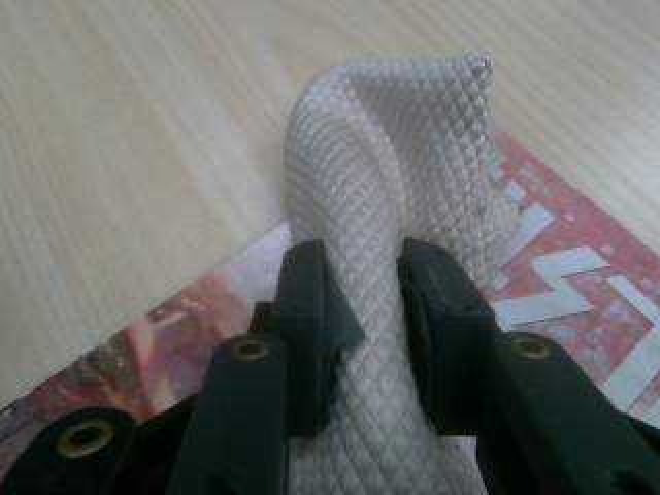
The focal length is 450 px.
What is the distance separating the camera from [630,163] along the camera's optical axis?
15.4 centimetres

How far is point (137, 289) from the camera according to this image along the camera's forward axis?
0.12 m

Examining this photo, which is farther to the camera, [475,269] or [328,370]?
[475,269]

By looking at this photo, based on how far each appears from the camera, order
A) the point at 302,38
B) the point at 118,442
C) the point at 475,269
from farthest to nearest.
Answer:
the point at 302,38 → the point at 475,269 → the point at 118,442

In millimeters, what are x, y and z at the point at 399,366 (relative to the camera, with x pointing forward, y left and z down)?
(75, -12, 20)

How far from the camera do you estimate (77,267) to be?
121 mm

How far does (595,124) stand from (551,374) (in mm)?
133

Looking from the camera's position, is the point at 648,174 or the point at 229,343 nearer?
the point at 229,343

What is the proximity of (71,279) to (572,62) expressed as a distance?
0.19m

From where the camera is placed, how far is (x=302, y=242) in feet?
0.34

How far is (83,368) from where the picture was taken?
10.5 cm

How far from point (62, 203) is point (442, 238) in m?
0.11

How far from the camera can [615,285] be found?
124 millimetres

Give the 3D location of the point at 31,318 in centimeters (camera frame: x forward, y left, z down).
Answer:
(11.4, 7.7, 1.8)

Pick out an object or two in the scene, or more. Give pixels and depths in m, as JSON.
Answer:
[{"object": "white quilted cloth", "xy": [394, 176], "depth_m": 0.107}]

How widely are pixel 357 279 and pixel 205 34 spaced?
129 millimetres

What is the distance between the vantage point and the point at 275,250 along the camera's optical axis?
0.13 metres

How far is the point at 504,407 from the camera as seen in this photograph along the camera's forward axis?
61mm
